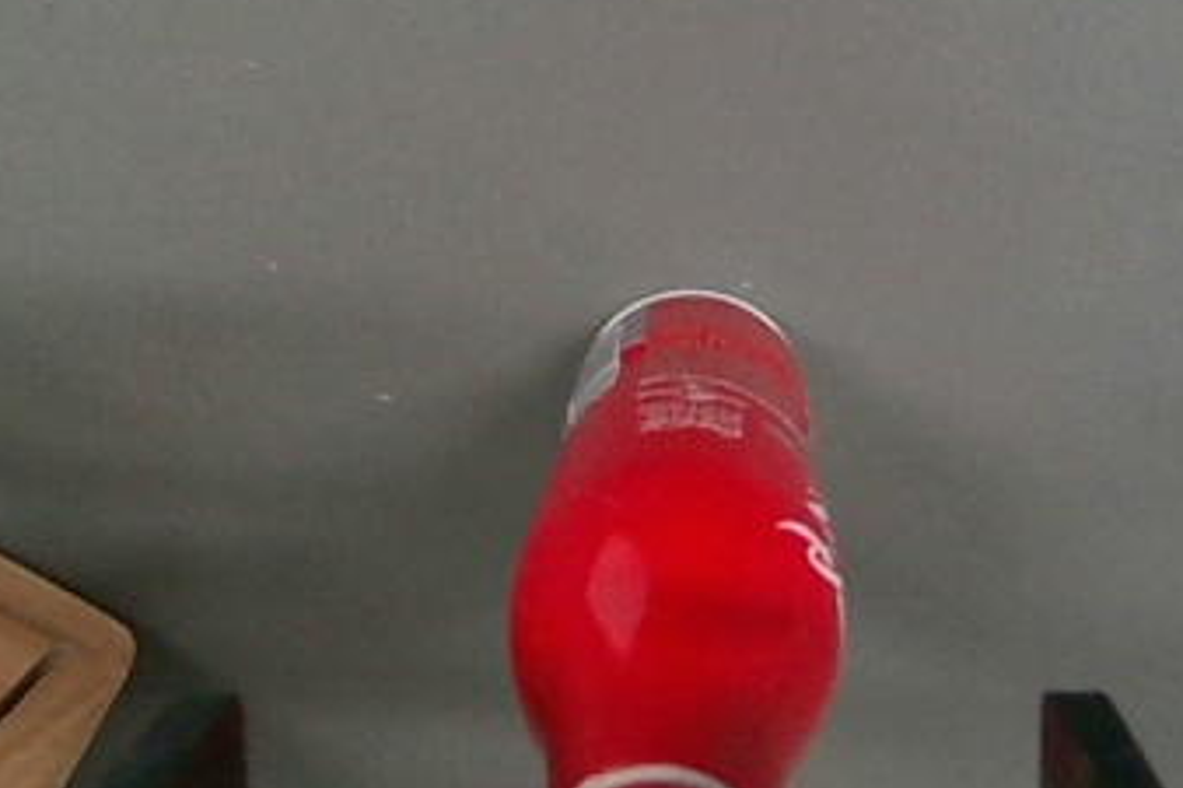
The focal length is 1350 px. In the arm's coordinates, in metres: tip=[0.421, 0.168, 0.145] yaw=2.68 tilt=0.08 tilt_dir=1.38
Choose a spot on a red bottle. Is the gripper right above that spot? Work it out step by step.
Red bottle: pixel (677, 607)
Where the gripper would land: (628, 720)
Offset right in the image ≈ 0.005 m
Offset up in the image ≈ 0.000 m
Image right, in the arm's axes = (cos(yaw), sin(yaw)) = (cos(2.68), sin(2.68)) = (-0.895, 0.445)
Image up, in the arm's axes = (-sin(yaw), cos(yaw)) = (-0.445, -0.895)
Move = offset right · image right + offset up · image up = 0.005 · (-0.895, 0.445) + 0.000 · (-0.445, -0.895) = (-0.004, 0.002) m
New position = tip + move = (0.421, 0.168) + (-0.004, 0.002) = (0.417, 0.170) m
Length of the move = √((-0.004)² + 0.002²) = 0.004 m
Lined up (within 0.02 m)? 0.004 < 0.02, so yes
